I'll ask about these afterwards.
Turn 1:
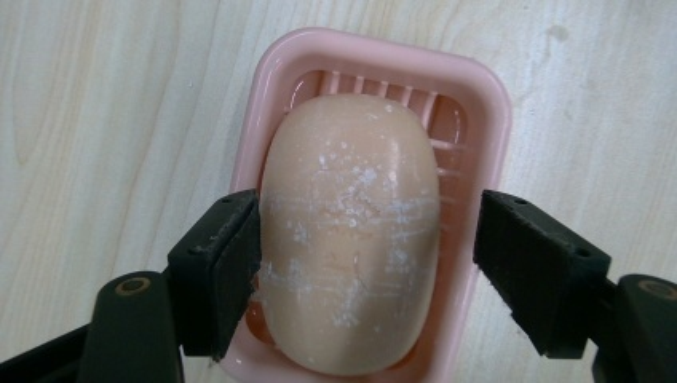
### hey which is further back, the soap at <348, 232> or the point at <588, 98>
point at <588, 98>

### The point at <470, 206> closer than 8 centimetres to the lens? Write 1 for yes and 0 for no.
0

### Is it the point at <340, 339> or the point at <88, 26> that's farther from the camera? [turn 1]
point at <88, 26>

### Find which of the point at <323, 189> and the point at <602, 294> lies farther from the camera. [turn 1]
point at <323, 189>

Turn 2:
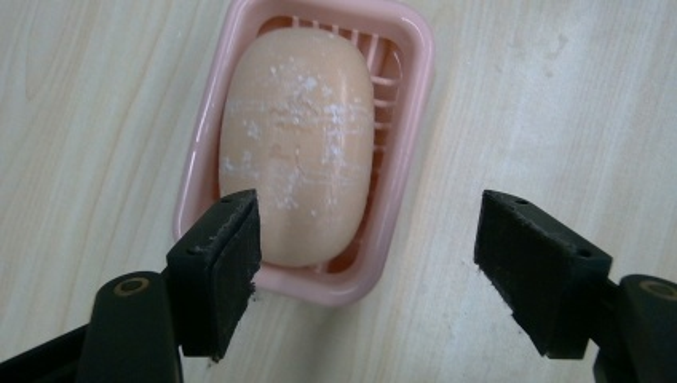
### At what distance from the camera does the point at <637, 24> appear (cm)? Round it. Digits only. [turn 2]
16

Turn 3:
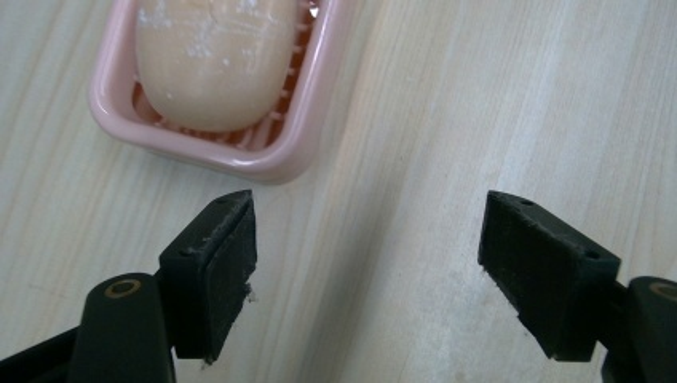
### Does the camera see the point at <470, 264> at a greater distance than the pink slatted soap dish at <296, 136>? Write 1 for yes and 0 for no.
1

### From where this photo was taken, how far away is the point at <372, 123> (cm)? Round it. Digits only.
16

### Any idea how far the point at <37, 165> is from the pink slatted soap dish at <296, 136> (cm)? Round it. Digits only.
13

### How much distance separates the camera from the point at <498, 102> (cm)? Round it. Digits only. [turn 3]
16

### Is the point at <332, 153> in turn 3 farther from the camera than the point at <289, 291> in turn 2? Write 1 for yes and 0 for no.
1

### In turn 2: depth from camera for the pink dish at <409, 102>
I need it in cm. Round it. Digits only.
14

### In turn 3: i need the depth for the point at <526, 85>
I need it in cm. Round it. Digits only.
16

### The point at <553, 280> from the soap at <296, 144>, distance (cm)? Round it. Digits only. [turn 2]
9

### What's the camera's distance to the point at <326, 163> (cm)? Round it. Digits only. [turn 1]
10

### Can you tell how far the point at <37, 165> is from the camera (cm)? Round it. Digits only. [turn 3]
16

